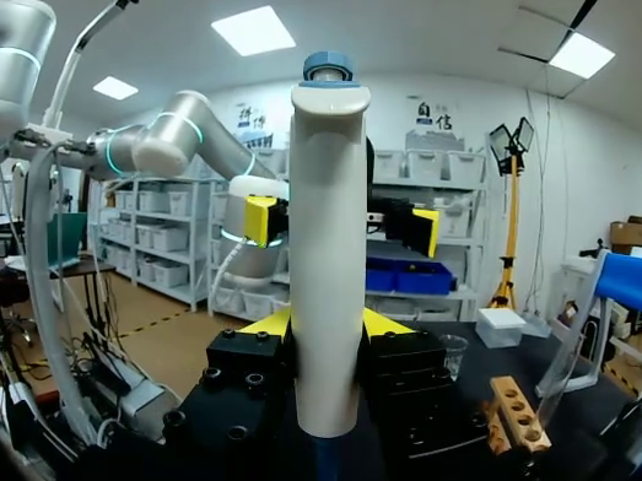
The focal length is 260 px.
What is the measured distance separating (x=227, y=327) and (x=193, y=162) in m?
1.61

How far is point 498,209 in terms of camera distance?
6.648ft

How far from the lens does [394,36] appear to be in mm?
1643

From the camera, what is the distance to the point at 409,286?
5.848 feet

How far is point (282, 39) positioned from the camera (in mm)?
1783

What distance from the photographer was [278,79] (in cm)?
257.6

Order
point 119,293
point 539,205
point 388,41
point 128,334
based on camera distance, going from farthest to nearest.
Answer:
1. point 119,293
2. point 539,205
3. point 388,41
4. point 128,334

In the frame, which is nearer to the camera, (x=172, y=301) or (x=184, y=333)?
(x=184, y=333)

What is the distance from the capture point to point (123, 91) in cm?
242.5

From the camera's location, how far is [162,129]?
1.347ft

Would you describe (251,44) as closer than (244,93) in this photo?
Yes

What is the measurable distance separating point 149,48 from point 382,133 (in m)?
2.67

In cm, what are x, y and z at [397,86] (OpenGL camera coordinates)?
(77.7, 155.9, -222.5)

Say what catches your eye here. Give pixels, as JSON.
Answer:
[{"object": "clear beaker", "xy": [456, 356]}, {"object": "rack", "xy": [518, 414]}, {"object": "white pipette", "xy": [325, 260]}]

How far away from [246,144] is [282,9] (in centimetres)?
157.6

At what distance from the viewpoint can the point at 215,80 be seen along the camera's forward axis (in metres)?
2.57

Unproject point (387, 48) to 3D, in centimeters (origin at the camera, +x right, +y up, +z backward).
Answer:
(60.5, 174.6, -183.9)

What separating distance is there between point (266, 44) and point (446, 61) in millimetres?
1740
